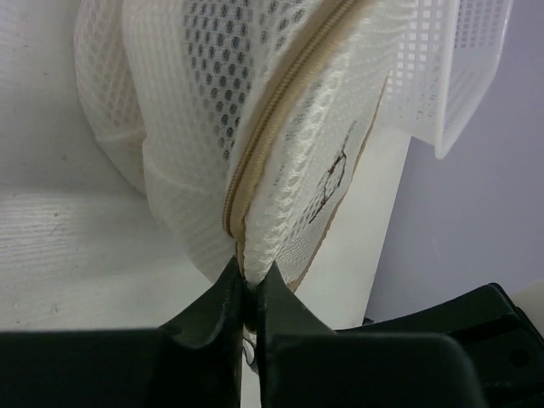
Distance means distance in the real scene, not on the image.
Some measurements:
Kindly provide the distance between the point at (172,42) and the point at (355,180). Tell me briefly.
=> Approximately 38.6 centimetres.
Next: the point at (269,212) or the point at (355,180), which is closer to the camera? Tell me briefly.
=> The point at (269,212), it seems.
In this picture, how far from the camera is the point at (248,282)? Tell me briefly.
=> 11.1 centimetres from the camera.
